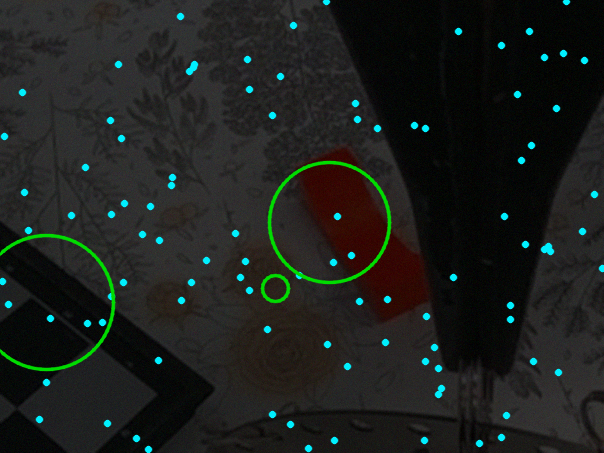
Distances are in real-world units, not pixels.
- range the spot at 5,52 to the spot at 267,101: 13.6 cm.
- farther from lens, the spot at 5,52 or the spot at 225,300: The spot at 5,52.
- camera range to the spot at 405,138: 11.8 cm.
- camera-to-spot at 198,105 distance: 49.1 cm.
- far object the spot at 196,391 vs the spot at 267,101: The spot at 267,101.
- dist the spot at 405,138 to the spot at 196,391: 26.7 cm.
